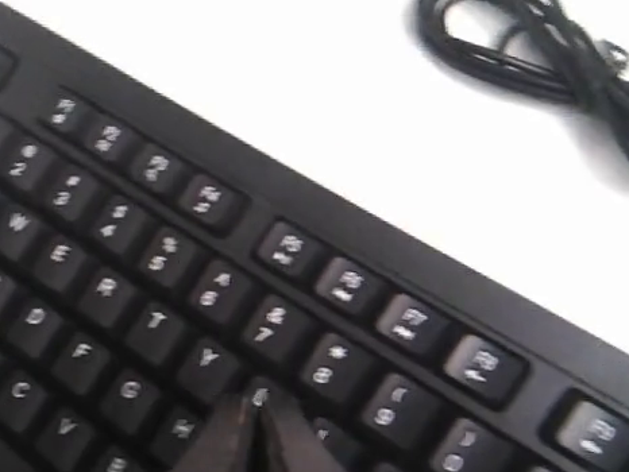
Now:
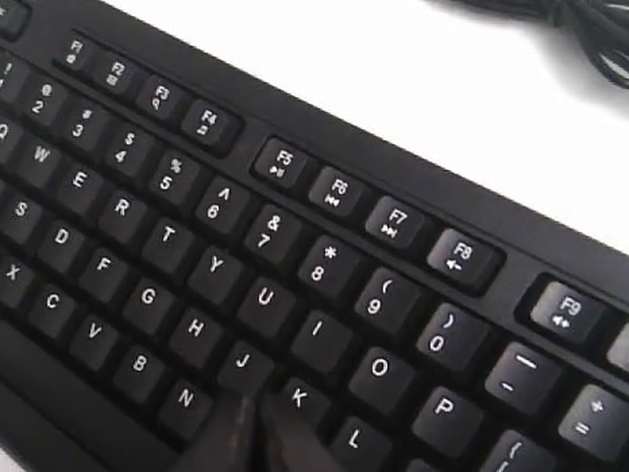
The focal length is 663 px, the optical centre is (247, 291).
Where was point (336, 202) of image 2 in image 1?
[346, 297]
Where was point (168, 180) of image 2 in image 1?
[159, 259]
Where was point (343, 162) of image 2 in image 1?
[357, 253]
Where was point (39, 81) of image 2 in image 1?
[22, 141]
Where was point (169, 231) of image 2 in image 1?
[158, 317]
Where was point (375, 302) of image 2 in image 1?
[386, 412]
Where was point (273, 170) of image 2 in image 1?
[276, 256]
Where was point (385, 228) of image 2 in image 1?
[400, 329]
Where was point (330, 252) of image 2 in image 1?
[337, 352]
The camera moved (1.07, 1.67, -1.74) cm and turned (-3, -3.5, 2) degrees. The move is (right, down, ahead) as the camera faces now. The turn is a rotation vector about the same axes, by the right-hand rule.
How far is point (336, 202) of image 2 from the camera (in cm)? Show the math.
Match in image 1: (346, 297)
Lens distortion: small
Corrected for the turn = (346, 297) rotated by (3, 3.5, -2) degrees = (388, 258)
Shift in y = 258 - 202 = 56 px
Pixels from centre = 258 - 291 = -33 px
Depth = (focal length × move down - pixels from centre × move ahead) / shift = (663 × 1.67 - (-33) × (-1.74)) / 56 = (1107.21 - 57.42) / 56 = 1049.79 / 56 = 18.7 cm
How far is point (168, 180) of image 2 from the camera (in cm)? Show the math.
Match in image 1: (159, 259)
Lens distortion: small
Corrected for the turn = (159, 259) rotated by (3, 3.5, -2) degrees = (198, 227)
Shift in y = 227 - 180 = 47 px
Pixels from centre = 227 - 291 = -64 px
Depth = (focal length × move down - pixels from centre × move ahead) / shift = (663 × 1.67 - (-64) × (-1.74)) / 47 = (1107.21 - 111.36) / 47 = 995.85 / 47 = 21.2 cm
